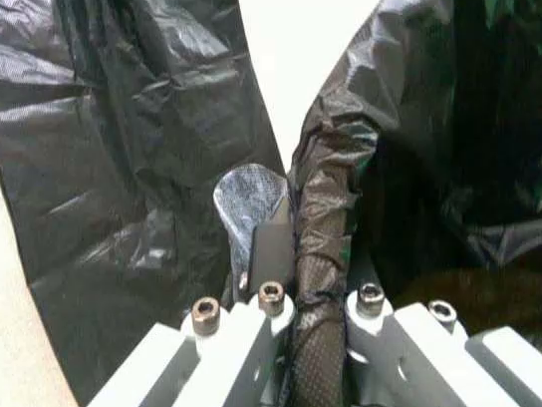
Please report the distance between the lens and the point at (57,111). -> 23.7 centimetres
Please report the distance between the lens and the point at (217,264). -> 38.1 centimetres
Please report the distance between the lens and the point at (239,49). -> 41.7 centimetres
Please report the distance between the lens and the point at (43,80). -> 23.1 centimetres
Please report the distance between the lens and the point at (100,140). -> 28.0 centimetres
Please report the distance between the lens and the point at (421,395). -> 7.1 centimetres
